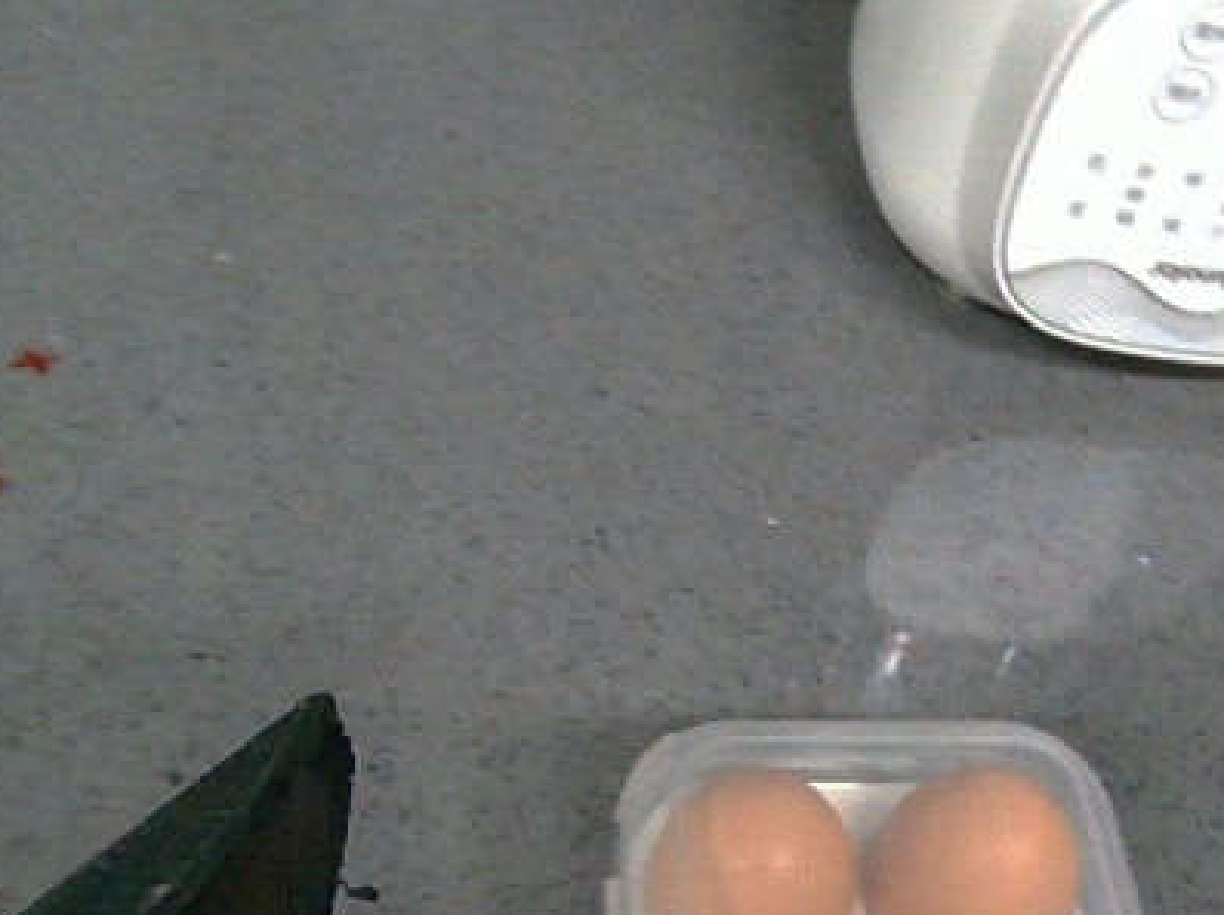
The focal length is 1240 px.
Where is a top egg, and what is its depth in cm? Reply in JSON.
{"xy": [972, 864], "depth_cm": 23.9}
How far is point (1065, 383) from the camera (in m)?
0.442
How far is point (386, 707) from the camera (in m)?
0.305
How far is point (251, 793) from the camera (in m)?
0.084
